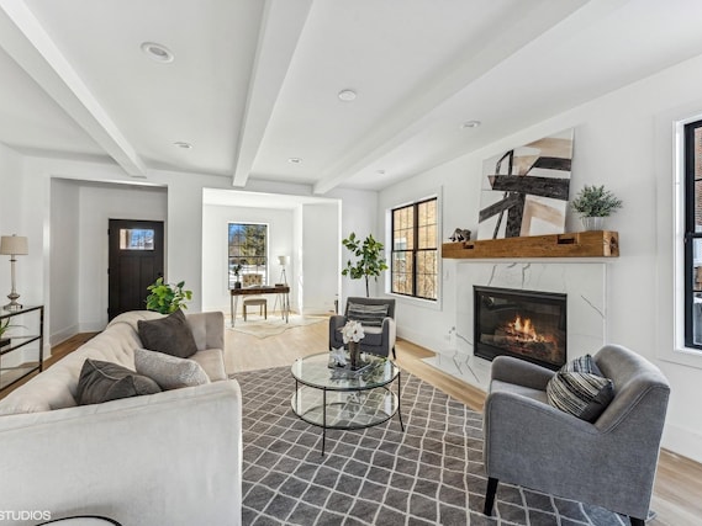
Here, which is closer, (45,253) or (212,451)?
(212,451)

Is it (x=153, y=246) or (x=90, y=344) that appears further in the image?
(x=153, y=246)

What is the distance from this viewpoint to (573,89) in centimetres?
265

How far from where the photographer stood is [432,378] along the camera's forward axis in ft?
12.2

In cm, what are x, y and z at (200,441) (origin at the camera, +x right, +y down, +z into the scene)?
(-63, 74, 137)

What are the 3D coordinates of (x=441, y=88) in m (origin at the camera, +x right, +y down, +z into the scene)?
(0.68, -1.33, 2.55)

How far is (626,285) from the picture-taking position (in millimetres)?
2661

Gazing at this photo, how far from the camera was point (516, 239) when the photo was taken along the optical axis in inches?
130

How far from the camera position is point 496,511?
1.77 metres

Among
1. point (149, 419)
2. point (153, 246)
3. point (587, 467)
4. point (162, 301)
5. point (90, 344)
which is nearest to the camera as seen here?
point (149, 419)

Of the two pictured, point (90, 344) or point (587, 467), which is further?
point (90, 344)

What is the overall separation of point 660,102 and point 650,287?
4.40 ft

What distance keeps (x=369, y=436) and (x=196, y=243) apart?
3.96m

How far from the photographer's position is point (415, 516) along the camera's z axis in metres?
1.73

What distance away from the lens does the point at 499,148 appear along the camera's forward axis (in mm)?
3744

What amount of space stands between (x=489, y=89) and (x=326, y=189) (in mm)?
3211

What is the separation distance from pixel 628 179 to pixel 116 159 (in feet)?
17.0

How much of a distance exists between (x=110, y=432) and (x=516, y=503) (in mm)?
2018

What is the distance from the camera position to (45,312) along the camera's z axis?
4.42 meters

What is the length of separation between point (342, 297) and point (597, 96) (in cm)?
450

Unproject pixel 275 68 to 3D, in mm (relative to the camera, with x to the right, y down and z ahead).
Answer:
(-485, -1250, 2125)

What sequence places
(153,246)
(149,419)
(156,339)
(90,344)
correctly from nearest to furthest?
(149,419) → (90,344) → (156,339) → (153,246)

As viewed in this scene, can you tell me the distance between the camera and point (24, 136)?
3.64m
